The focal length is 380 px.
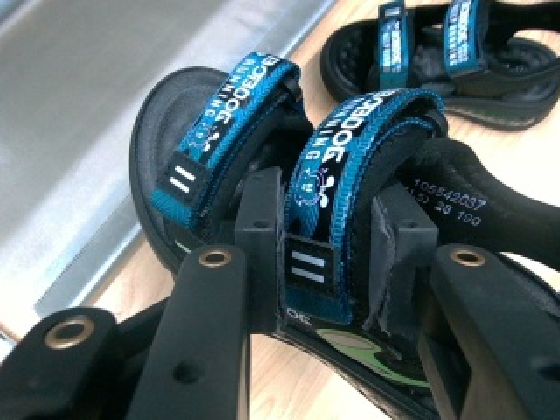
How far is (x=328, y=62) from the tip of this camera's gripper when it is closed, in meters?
0.22

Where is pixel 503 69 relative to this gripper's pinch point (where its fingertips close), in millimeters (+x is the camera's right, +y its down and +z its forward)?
(137, -97, 139)

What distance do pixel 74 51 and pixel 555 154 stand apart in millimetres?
409

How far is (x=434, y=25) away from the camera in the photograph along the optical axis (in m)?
0.29

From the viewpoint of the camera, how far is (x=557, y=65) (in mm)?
254

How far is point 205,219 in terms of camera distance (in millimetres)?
113

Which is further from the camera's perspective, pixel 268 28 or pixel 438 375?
pixel 268 28

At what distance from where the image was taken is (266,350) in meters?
0.27

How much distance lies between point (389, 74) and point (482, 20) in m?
0.06

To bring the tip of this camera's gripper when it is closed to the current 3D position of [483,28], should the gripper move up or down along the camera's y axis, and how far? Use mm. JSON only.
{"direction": "up", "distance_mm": 117}

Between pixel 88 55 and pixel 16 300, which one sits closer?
pixel 16 300

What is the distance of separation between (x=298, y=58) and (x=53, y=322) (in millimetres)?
303

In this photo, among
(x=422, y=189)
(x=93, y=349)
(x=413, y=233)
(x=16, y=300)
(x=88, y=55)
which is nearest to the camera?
(x=93, y=349)

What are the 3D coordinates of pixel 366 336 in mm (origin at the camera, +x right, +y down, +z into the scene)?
(23, 33, 99)

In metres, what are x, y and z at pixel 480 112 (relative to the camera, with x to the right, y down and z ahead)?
(0.157, -0.076, 0.291)

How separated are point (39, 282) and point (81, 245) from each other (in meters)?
0.04

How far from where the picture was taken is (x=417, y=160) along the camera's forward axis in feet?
0.37

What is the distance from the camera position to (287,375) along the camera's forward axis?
0.26 metres

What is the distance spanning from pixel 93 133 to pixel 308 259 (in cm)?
27.5

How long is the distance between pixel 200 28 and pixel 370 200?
0.29 m

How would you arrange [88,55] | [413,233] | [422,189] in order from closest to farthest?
1. [413,233]
2. [422,189]
3. [88,55]

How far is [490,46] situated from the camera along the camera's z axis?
289mm

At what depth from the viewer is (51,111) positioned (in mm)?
313

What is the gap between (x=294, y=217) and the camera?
9.7 centimetres

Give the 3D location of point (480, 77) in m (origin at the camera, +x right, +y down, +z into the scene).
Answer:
(0.133, -0.087, 0.246)

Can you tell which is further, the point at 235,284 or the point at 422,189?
the point at 422,189

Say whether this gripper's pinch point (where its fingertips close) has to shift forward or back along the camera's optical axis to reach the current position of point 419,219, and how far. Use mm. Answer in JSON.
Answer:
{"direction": "back", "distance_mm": 27}
